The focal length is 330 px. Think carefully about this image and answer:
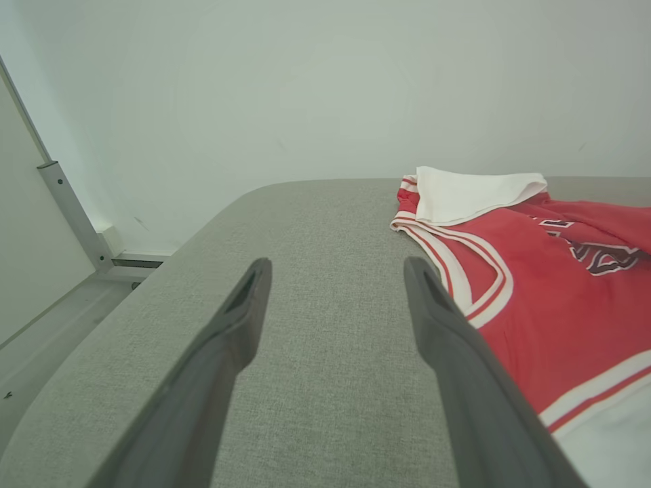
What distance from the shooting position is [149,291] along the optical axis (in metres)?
0.347

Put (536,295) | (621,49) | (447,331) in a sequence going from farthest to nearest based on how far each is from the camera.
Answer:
1. (621,49)
2. (536,295)
3. (447,331)

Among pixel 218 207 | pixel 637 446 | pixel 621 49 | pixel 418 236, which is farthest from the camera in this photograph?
pixel 218 207

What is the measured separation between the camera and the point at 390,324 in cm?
25.0

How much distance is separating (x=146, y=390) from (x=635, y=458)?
309 mm

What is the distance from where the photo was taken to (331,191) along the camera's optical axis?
48.7 centimetres

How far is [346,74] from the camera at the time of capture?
0.621 metres

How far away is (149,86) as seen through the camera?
72.9 centimetres

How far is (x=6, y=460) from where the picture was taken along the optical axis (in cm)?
21.8

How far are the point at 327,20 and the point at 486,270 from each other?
542mm

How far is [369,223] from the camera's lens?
0.375 m

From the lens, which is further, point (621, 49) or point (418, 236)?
point (621, 49)

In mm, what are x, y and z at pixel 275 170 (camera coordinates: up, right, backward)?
(166, -111, -749)

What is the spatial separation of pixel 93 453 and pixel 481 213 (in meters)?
0.377

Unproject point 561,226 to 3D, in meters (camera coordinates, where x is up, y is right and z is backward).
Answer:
(0.016, 0.210, -0.282)

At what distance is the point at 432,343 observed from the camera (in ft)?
0.271

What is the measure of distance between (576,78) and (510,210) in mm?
410

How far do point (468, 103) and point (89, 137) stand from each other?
0.884 metres

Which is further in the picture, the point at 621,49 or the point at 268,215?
the point at 621,49

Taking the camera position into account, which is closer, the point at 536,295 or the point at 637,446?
the point at 637,446

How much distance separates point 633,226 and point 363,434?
275 millimetres

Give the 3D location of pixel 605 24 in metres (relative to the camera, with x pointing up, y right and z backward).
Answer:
(0.349, 0.443, -0.493)

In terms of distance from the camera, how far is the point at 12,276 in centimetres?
71.0
